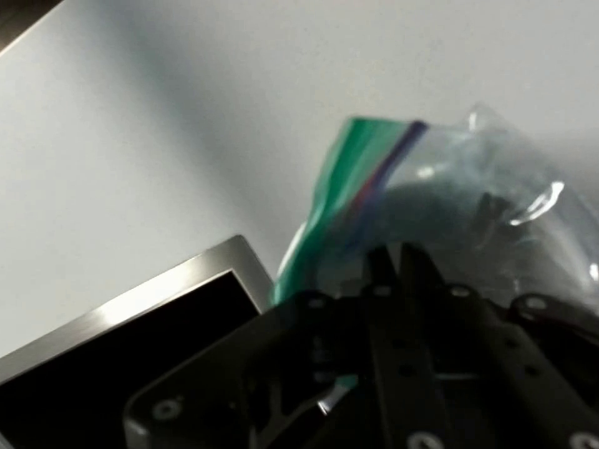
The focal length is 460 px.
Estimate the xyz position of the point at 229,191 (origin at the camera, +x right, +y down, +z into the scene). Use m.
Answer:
(-0.040, -0.019, 0.260)

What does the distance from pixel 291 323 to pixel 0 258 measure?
276 millimetres

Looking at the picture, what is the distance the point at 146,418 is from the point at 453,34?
205mm

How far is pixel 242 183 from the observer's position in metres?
0.257

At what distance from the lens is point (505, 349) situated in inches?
3.71

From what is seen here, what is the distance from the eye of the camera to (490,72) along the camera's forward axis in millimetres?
215

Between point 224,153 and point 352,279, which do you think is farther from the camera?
point 224,153

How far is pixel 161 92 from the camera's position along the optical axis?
248mm

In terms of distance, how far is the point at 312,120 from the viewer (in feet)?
0.782

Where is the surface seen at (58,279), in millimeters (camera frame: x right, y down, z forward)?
(-158, 36, 304)

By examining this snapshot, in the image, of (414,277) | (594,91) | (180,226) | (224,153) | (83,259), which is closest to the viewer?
(414,277)

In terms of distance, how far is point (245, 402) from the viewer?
0.299ft

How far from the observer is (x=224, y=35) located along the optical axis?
232mm

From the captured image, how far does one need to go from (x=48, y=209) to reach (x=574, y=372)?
28.8 centimetres

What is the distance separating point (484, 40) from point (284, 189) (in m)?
0.123

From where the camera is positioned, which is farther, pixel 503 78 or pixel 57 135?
pixel 57 135

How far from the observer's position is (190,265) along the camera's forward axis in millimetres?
279
